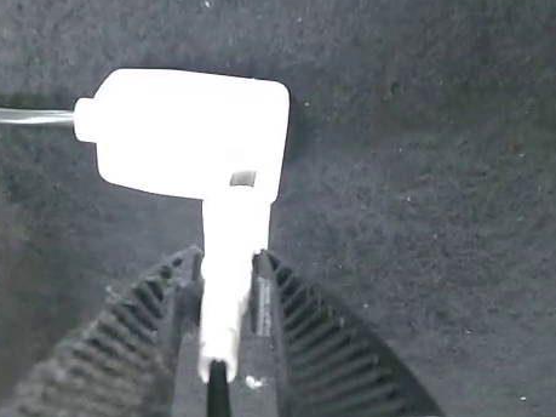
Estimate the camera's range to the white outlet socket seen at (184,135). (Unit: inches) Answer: Maybe 5.4 in.
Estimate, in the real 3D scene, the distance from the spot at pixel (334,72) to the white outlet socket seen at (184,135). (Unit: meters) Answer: Roughly 0.043 m in a straight line.
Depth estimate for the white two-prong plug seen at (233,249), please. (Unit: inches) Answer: I'd say 4.9 in.
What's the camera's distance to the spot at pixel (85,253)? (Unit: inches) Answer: It's about 7.2 in away.
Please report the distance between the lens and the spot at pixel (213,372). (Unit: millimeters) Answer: It's about 109 mm away.
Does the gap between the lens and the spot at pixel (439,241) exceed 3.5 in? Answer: yep
